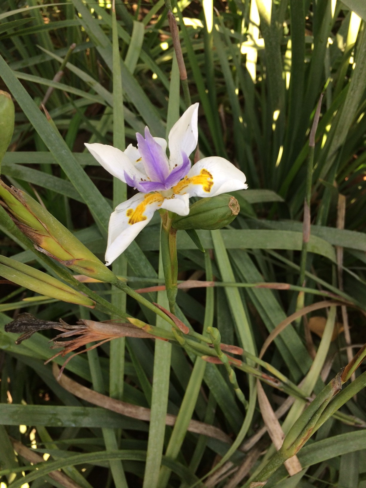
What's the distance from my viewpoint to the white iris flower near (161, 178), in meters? 0.24
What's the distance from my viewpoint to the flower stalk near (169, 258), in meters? 0.22
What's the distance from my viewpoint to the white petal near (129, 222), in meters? 0.23
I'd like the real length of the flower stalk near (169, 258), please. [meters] 0.04
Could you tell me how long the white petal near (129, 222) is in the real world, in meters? 0.04
